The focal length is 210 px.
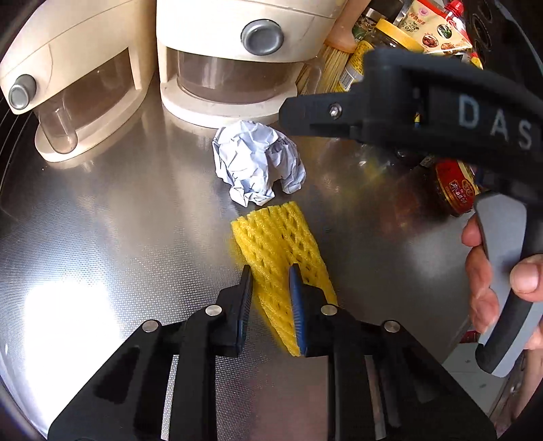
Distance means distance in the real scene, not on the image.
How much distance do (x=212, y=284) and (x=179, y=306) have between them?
0.026 metres

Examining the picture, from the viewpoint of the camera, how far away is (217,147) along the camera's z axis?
4.73 inches

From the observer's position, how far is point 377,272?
154 millimetres

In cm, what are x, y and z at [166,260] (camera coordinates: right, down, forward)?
(-6.6, 2.7, 11.8)

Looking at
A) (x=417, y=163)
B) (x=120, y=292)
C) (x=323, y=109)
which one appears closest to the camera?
(x=323, y=109)

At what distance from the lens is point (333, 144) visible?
7.87 inches

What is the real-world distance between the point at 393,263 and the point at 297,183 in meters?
0.113

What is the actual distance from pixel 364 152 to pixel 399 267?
0.428 feet

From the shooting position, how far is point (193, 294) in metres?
0.115

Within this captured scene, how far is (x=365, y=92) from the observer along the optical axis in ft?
0.176

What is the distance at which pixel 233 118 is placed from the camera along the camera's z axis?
6.47 inches

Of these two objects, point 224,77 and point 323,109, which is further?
point 224,77

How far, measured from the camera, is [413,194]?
21.1 cm

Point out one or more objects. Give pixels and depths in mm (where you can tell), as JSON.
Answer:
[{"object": "steel counter", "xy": [102, 221], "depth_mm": 113}, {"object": "crumpled white paper ball", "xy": [258, 163], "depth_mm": 109}, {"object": "yellow foam net", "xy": [278, 244]}]

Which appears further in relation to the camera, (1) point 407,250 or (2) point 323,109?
(1) point 407,250

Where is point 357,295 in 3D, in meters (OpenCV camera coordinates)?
(0.066, 0.059, 0.142)

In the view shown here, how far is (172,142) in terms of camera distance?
15.2 centimetres

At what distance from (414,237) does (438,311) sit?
0.093m
